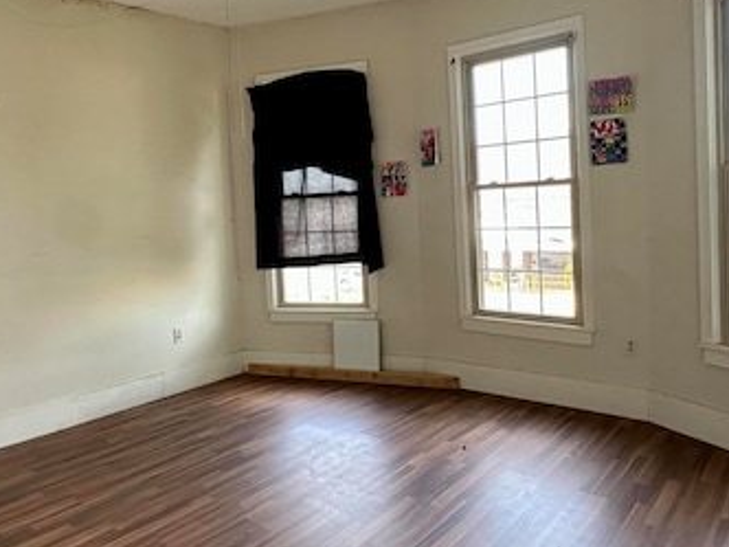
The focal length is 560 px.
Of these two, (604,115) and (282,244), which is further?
(282,244)

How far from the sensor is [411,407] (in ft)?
12.8

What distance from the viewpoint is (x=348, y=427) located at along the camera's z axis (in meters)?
3.58

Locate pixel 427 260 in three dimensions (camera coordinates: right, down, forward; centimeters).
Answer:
(48, -12, 427)

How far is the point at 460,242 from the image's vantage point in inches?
160

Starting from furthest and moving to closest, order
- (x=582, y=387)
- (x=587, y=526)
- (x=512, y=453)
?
1. (x=582, y=387)
2. (x=512, y=453)
3. (x=587, y=526)

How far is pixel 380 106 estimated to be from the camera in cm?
425

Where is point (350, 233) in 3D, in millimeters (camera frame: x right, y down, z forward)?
(-112, -335, 4452)

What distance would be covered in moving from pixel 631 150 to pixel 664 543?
208 cm

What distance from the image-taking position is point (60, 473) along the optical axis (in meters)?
3.14

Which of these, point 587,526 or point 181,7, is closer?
point 587,526

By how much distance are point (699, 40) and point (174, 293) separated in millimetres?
3850

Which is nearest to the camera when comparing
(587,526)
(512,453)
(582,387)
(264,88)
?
(587,526)

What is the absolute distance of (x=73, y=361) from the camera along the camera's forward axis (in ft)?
12.6

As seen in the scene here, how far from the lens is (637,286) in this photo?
3.37 m

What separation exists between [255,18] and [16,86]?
1838mm

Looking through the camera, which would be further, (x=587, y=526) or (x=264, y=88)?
(x=264, y=88)

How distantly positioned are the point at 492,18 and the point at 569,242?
5.20ft

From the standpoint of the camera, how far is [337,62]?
170 inches

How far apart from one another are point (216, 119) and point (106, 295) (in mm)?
1665

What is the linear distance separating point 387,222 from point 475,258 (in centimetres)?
75

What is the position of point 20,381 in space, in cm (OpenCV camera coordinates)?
(-218, 66, 362)

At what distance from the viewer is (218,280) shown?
473 cm
